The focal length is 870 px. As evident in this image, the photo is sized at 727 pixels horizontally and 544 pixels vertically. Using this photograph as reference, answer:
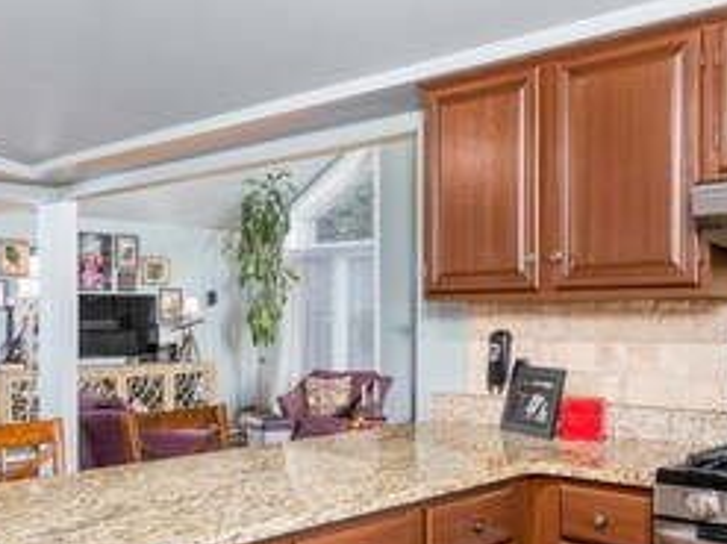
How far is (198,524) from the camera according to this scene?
169 centimetres

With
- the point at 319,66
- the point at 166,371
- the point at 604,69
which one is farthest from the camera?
the point at 166,371

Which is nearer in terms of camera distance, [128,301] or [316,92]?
[316,92]

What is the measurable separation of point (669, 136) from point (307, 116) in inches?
61.9

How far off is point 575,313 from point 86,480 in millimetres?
1818

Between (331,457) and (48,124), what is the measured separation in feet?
8.70

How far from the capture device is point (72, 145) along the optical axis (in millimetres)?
4681

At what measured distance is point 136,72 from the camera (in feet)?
11.5

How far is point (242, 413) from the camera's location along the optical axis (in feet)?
30.8

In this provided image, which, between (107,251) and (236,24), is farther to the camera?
(107,251)

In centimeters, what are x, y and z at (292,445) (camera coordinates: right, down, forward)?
(-23, 56, 275)

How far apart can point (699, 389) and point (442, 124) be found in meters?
1.22

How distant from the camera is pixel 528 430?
121 inches

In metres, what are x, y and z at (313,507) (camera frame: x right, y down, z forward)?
(-0.11, 0.52, 1.87)

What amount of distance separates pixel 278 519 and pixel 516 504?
997mm

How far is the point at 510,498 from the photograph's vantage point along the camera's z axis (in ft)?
8.26

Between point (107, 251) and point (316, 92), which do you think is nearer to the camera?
point (316, 92)

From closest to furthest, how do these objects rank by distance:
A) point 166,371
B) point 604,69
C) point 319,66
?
point 604,69, point 319,66, point 166,371

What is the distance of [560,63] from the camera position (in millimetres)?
2837

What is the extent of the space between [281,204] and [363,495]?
696 centimetres

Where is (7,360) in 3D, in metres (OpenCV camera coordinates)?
(-3.55, 0.88, 8.29)

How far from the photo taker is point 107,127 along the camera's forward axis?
168 inches

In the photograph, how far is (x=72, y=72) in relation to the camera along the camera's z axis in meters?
3.56
